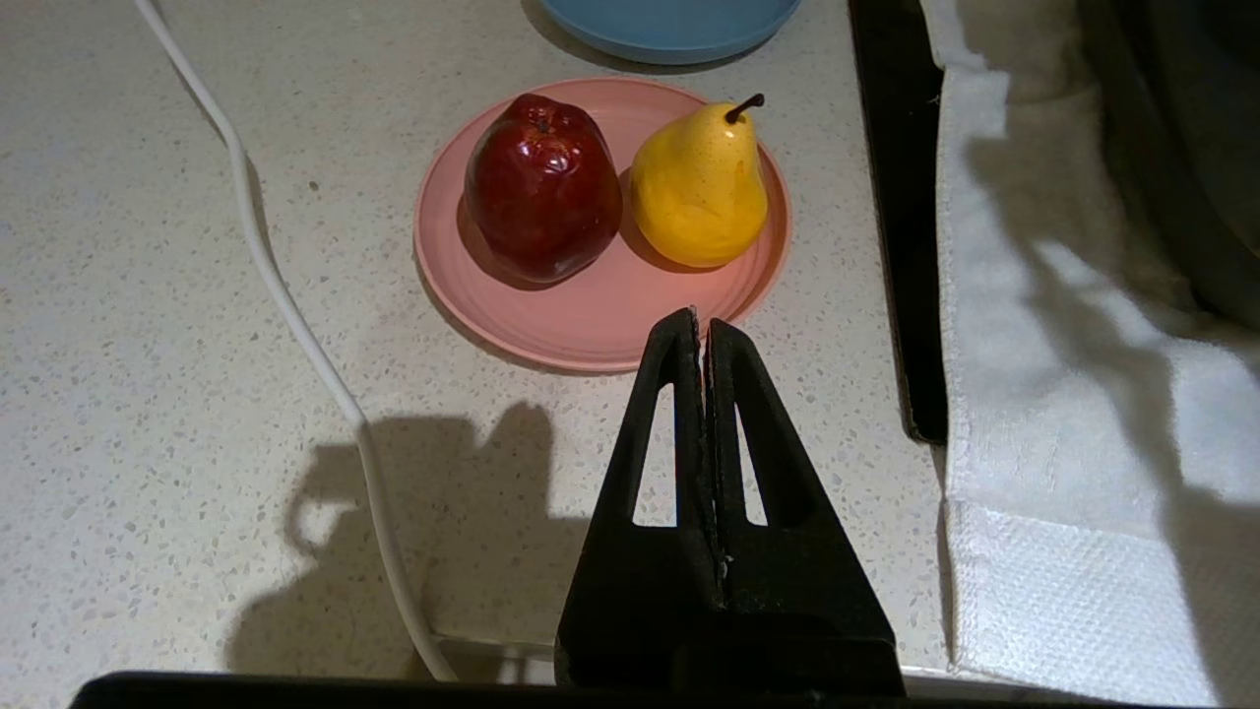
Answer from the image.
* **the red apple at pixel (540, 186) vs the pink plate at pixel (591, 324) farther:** pink plate
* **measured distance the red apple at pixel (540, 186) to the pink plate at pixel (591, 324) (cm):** 7.8
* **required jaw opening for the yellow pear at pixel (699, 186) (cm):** 6.6
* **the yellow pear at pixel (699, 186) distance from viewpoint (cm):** 29.3
